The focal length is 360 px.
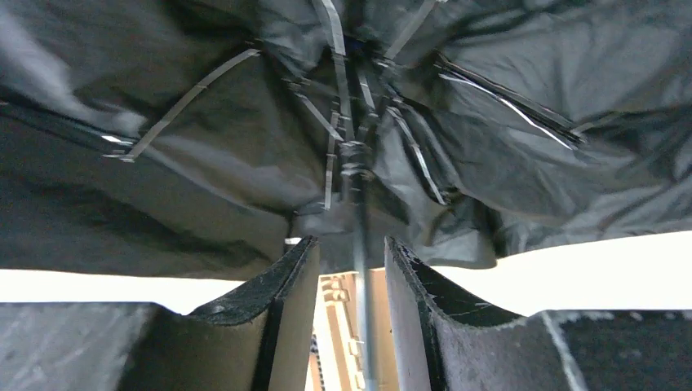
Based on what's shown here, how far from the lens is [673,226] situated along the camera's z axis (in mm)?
326

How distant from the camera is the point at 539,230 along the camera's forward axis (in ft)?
1.47

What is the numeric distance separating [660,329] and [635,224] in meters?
0.41

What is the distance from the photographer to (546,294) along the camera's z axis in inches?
17.56

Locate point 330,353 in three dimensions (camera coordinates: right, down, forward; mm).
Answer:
(-36, 245, 566)

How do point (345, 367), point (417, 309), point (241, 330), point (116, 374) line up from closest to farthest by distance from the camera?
point (116, 374), point (241, 330), point (417, 309), point (345, 367)

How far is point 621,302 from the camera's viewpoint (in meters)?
0.37

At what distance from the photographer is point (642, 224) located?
1.140ft

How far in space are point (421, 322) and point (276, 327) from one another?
3.0 centimetres

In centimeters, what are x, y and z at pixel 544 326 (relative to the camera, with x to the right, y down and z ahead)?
(1.8, 1.2, 3.3)

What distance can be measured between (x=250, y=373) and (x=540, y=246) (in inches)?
18.52

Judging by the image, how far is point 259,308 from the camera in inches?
2.79

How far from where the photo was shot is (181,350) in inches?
1.54

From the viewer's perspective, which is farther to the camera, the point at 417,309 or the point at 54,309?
the point at 417,309

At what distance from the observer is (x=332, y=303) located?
0.60 m

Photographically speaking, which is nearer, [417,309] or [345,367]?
[417,309]

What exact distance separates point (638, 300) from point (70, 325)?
458 mm
